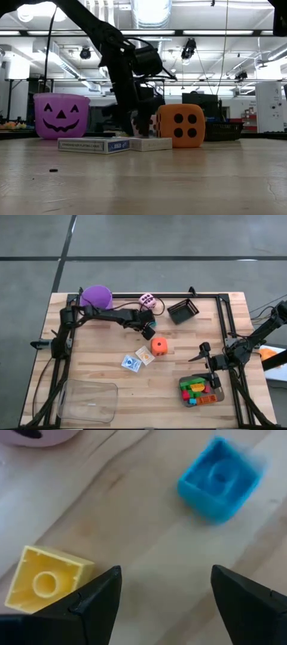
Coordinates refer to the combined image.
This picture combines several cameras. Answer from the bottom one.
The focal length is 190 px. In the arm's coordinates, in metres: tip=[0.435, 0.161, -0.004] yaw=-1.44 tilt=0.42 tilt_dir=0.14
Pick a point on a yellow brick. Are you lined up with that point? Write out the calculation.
Yellow brick: at (46, 579)
Spot straight below the gripper: (167, 571)
Error right in the image: about -0.063 m
Error up in the image: about -0.002 m
Image right, in the arm's axes = (cos(yaw), sin(yaw)) = (cos(-1.44), sin(-1.44)) = (0.130, -0.991)
Image up, in the arm's axes = (-sin(yaw), cos(yaw)) = (0.991, 0.130)
Move = error right * image right + error up * image up = -0.063 * (0.130, -0.991) + (-0.002) * (0.991, 0.130) = (-0.010, 0.062) m
Target = tip + move = (0.435, 0.161) + (-0.010, 0.062) = (0.425, 0.223) m
Length of the move = sqrt((-0.010)^2 + 0.062^2) = 0.063 m
Lined up (within 0.02 m)? 0.063 >= 0.02, so no
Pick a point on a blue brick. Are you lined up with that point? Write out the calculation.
Blue brick: at (219, 479)
Spot straight below the gripper: (167, 571)
Error right in the image: about 0.028 m
Error up in the image: about 0.051 m
Image right, in the arm's axes = (cos(yaw), sin(yaw)) = (cos(-1.44), sin(-1.44)) = (0.130, -0.991)
Image up, in the arm's axes = (-sin(yaw), cos(yaw)) = (0.991, 0.130)
Move = error right * image right + error up * image up = 0.028 * (0.130, -0.991) + 0.051 * (0.991, 0.130) = (0.054, -0.021) m
Target = tip + move = (0.435, 0.161) + (0.054, -0.021) = (0.489, 0.140) m
Length of the move = sqrt(0.054^2 + (-0.021)^2) = 0.058 m
Lined up (within 0.02 m)? 0.058 >= 0.02, so no
